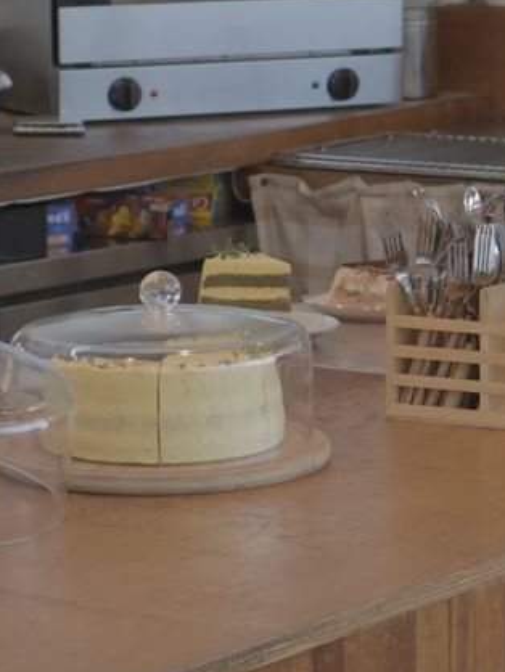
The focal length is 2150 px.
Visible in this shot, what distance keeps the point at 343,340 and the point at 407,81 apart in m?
1.94

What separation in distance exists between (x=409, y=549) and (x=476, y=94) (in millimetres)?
2784

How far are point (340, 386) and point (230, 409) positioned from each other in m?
0.39

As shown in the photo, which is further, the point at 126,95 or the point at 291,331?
the point at 126,95

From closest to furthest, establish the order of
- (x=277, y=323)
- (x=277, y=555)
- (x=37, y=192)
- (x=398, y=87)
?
1. (x=277, y=555)
2. (x=277, y=323)
3. (x=37, y=192)
4. (x=398, y=87)

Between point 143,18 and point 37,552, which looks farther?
point 143,18

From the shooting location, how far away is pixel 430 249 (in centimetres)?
188

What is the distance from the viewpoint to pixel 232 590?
1.40 m

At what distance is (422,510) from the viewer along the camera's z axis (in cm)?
160

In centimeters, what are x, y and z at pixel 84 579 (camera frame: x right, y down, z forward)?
(-11, 16, 143)

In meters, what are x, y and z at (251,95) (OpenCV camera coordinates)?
(0.00, -0.42, 3.77)

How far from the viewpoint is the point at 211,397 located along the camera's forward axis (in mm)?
1651

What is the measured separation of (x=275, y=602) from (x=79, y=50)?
2323 mm

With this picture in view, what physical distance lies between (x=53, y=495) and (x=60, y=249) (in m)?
1.70

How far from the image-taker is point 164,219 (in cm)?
340

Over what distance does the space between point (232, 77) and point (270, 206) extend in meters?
0.36

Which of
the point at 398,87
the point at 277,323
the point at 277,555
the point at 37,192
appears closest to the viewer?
the point at 277,555

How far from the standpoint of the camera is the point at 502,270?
1861 millimetres

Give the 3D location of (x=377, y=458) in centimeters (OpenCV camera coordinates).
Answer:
(10, 10, 176)

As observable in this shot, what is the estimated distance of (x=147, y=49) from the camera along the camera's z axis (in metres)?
3.65

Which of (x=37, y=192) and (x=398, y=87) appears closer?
(x=37, y=192)

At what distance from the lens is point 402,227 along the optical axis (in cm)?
337

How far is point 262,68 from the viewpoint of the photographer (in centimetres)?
378
